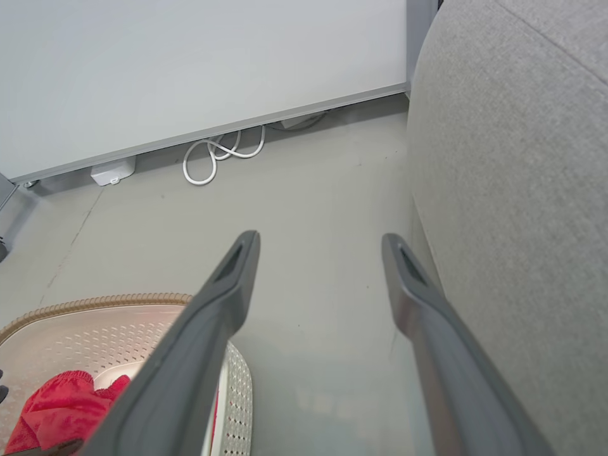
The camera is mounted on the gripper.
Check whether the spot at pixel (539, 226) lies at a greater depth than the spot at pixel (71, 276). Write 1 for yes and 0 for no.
0
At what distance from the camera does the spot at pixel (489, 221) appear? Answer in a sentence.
The spot at pixel (489, 221) lies at roughly 177 millimetres from the camera.
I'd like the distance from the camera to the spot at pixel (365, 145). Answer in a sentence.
Looking through the camera, the spot at pixel (365, 145) is about 638 millimetres away.
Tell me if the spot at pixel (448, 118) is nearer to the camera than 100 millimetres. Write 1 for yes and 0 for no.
0
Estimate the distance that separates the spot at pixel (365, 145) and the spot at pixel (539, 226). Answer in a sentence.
Measured point to point, the spot at pixel (365, 145) and the spot at pixel (539, 226) are 532 millimetres apart.
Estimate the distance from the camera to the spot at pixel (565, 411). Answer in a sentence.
Measured from the camera, the spot at pixel (565, 411) is 119 millimetres away.
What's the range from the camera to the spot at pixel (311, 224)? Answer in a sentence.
The spot at pixel (311, 224) is at a depth of 545 millimetres.
